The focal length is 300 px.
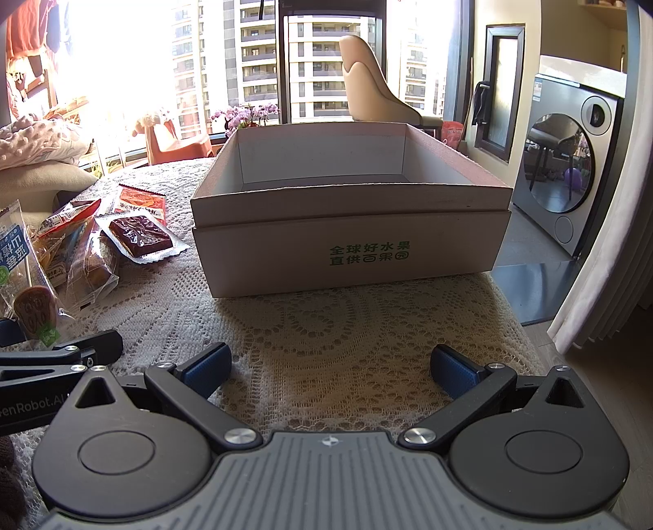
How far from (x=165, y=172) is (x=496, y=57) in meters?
2.18

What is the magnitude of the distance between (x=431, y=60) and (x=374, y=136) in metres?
2.30

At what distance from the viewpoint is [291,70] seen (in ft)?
6.01

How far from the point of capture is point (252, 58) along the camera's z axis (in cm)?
178.9

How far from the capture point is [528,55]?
1128mm

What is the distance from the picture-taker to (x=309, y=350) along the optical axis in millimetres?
157

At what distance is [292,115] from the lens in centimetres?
202.2

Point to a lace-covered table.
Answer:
[327,326]

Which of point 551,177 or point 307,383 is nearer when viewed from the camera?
point 307,383

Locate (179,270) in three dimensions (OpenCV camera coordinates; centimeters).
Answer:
(-11.3, -0.3, 20.9)

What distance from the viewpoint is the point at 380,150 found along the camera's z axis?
341 millimetres

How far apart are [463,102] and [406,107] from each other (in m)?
0.96

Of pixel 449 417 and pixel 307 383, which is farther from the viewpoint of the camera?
pixel 307 383

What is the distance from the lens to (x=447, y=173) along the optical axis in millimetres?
249

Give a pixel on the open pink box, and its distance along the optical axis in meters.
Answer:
(351, 249), 0.177 meters

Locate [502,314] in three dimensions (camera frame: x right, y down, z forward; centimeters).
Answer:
(11.3, 2.6, 17.6)

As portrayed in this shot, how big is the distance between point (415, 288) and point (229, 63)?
7.844ft

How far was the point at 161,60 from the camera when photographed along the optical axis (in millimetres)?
1609

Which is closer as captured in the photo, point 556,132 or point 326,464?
point 326,464
